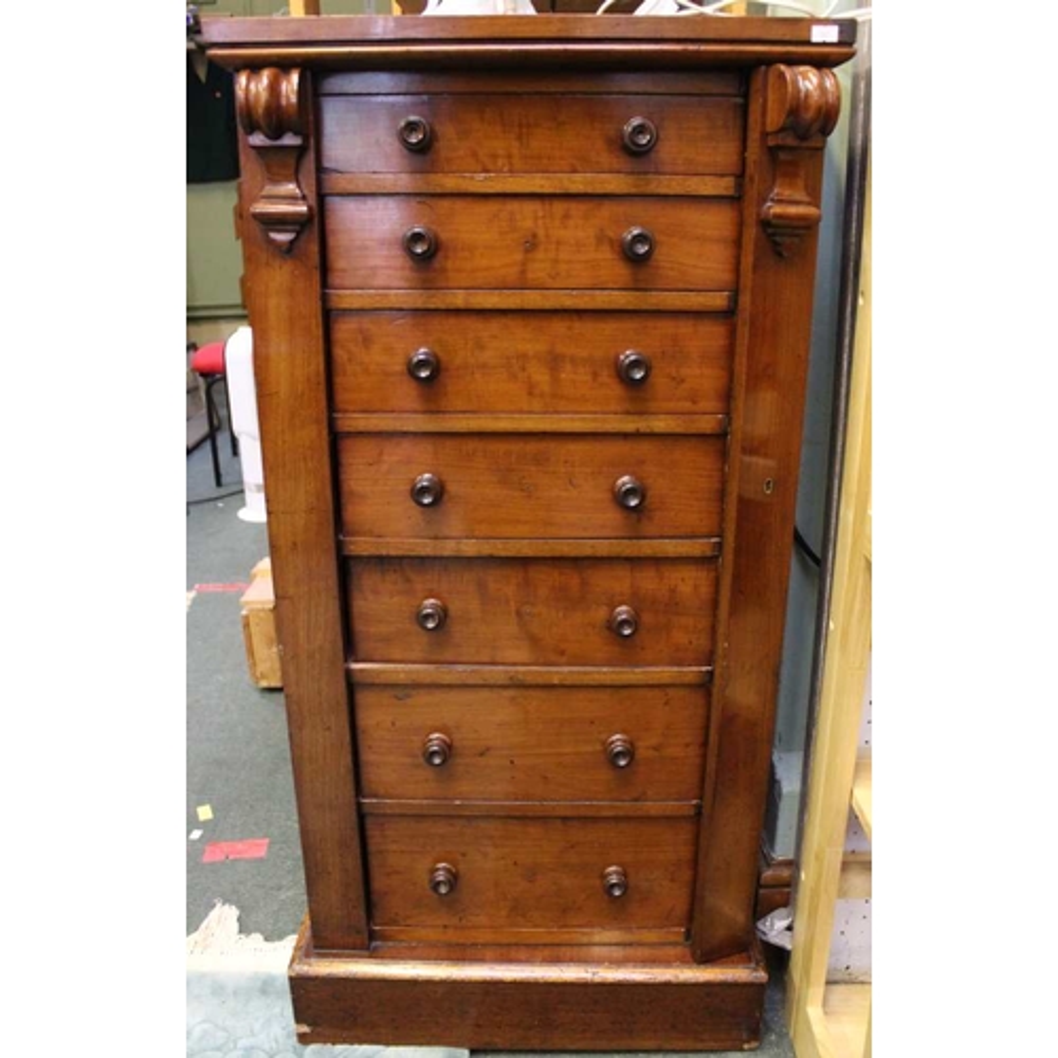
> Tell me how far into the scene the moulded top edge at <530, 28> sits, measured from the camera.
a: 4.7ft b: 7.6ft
a
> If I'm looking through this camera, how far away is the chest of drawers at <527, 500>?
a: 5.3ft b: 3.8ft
a
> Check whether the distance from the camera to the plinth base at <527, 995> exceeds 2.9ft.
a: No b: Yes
b
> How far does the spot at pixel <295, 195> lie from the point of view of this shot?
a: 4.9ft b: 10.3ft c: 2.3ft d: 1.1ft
a
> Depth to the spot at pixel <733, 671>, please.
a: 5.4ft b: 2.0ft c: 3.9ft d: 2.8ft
a
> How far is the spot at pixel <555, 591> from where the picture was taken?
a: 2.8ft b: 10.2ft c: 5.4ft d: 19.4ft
c
